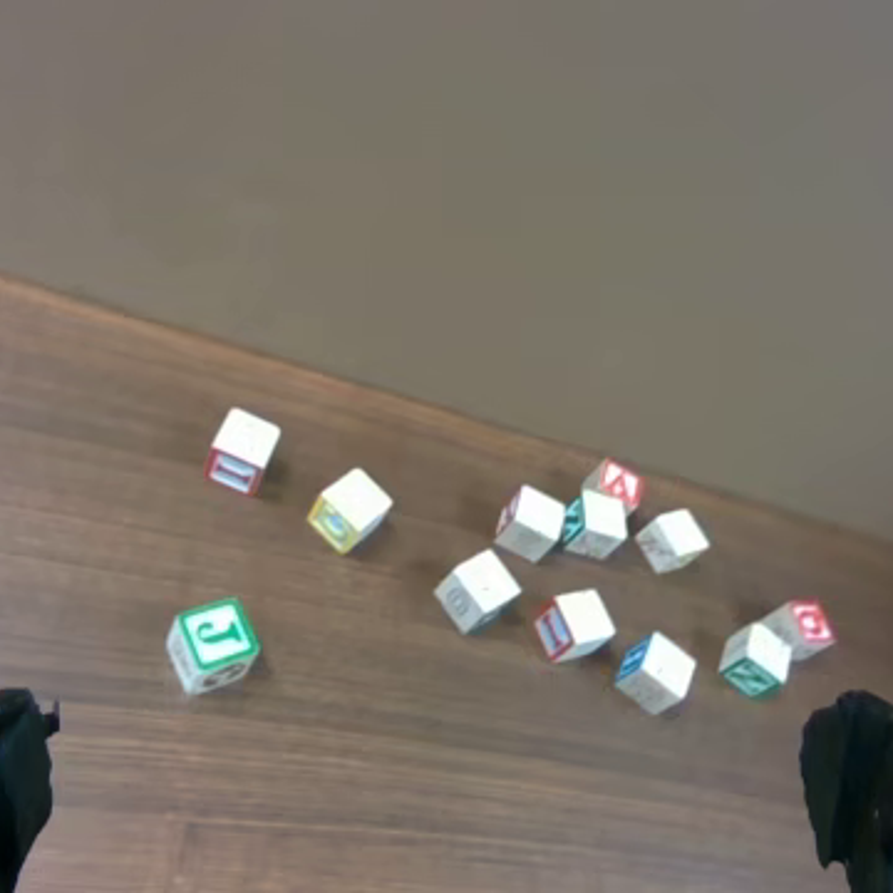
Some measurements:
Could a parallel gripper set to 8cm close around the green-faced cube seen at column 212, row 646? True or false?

true

